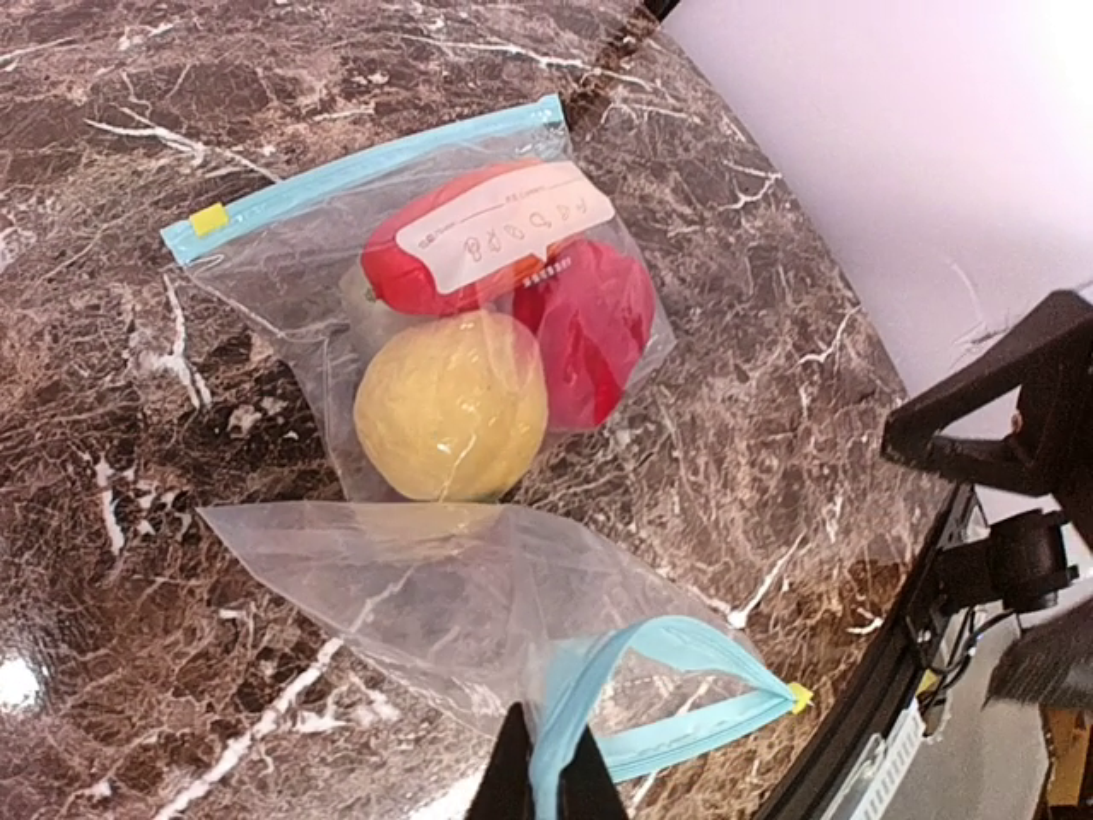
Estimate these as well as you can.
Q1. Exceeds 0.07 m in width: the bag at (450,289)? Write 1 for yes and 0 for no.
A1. 1

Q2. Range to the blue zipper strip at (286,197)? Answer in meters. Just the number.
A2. 0.211

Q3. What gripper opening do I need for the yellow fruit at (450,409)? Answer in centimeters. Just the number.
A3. 7.4

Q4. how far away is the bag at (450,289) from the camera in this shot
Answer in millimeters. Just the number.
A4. 201

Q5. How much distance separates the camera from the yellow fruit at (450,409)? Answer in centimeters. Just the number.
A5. 20.4

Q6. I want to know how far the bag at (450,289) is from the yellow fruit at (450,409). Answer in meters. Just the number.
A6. 0.042

